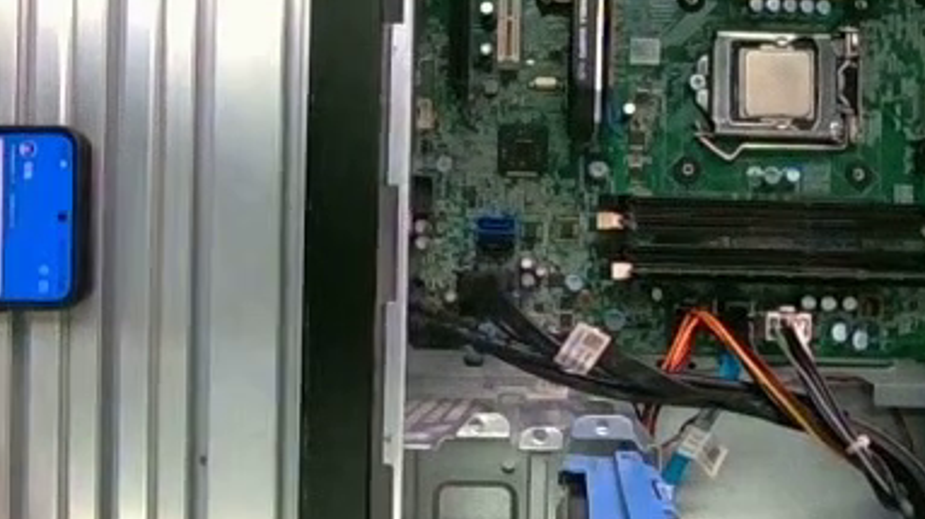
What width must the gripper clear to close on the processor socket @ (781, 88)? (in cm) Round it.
About 6 cm.
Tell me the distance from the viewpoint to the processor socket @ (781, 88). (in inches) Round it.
About 16 in from the camera.
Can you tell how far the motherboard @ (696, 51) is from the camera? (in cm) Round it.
About 42 cm.
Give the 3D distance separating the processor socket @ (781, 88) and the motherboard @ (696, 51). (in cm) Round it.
Around 4 cm, point to point.
